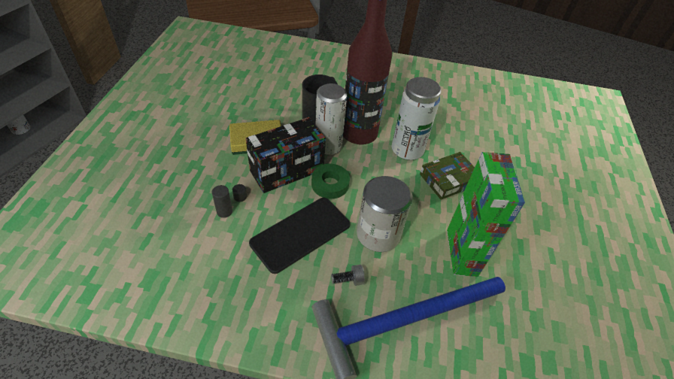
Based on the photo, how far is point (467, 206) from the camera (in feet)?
2.100

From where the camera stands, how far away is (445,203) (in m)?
0.780

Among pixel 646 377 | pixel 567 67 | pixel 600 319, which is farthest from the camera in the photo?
pixel 567 67

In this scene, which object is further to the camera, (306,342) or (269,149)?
(269,149)

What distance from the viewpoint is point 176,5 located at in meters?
2.422

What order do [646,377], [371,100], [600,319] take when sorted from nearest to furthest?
[646,377], [600,319], [371,100]

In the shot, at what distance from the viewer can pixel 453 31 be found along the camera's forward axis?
7.981 feet

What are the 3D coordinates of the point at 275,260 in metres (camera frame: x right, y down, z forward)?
(-0.095, 0.111, 0.673)

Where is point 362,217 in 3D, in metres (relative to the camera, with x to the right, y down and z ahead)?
(0.039, 0.044, 0.669)

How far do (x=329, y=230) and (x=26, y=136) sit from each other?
5.125ft

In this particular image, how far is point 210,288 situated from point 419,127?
444 mm

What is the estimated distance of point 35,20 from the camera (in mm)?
1461

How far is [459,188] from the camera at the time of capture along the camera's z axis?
0.785m

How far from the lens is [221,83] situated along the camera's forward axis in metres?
0.965

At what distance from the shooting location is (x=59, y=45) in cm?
210.5

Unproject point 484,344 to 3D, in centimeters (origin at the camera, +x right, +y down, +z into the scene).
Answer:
(20.9, 22.1, 61.5)

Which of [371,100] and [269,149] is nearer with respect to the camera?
[269,149]

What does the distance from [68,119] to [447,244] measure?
168.8 cm

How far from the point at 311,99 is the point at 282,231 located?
26.0 cm

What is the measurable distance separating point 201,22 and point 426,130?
0.696 metres

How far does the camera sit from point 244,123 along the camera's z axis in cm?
84.8

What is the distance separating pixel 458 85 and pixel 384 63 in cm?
35.5

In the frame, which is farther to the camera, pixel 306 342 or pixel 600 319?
pixel 600 319
